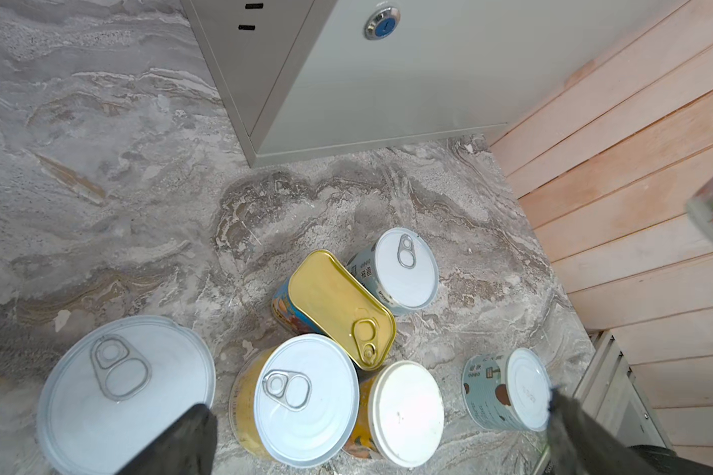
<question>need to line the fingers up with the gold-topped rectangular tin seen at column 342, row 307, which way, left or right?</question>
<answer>Left.</answer>
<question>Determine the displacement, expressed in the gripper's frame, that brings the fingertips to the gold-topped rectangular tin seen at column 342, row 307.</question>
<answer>Left by 27 mm / down by 95 mm / forward by 161 mm.</answer>
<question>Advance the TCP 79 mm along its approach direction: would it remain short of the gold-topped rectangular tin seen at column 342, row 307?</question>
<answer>Yes.</answer>
